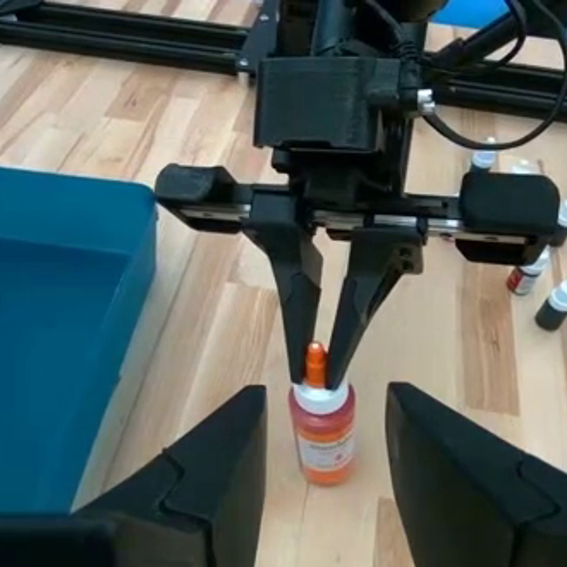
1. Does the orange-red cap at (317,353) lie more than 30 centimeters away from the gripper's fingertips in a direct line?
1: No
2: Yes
1
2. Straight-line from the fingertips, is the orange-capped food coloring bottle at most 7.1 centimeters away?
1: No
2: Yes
1
